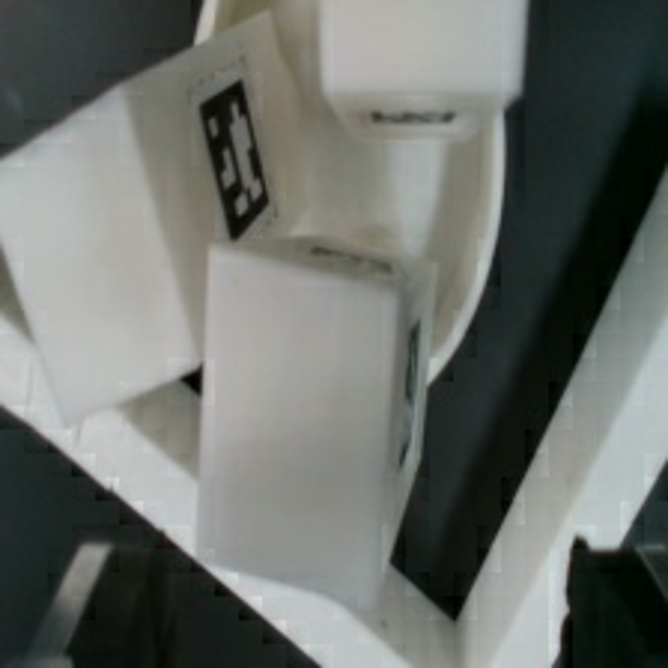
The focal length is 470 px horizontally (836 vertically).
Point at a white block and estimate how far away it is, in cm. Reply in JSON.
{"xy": [108, 219], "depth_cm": 9.6}
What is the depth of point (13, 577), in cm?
24.5
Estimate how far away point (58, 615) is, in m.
0.07
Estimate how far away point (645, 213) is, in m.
0.18
